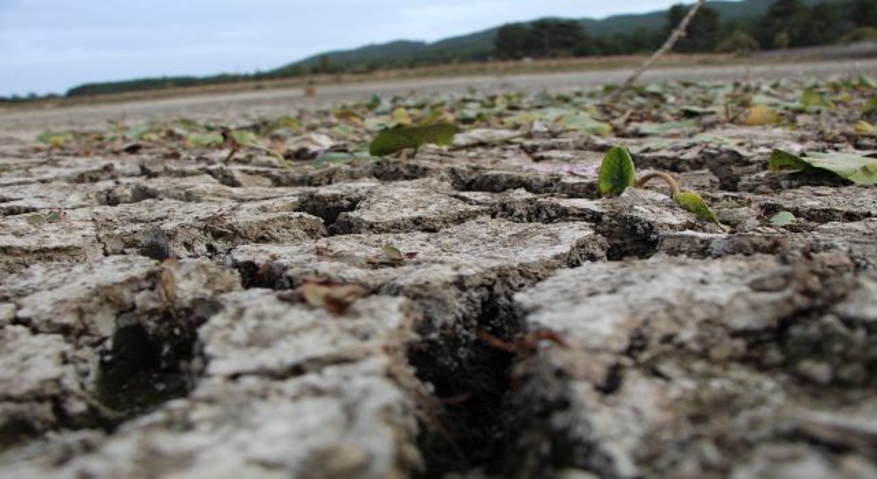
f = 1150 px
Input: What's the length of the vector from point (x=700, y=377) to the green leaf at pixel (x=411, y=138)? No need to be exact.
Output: 52 cm.
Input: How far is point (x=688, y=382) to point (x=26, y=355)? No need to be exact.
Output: 35 cm.
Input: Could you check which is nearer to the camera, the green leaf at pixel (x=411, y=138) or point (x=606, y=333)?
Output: Point (x=606, y=333).
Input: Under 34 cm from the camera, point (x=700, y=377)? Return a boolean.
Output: False
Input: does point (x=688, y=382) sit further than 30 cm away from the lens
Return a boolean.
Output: True
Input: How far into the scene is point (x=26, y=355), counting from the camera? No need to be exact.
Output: 63 cm.
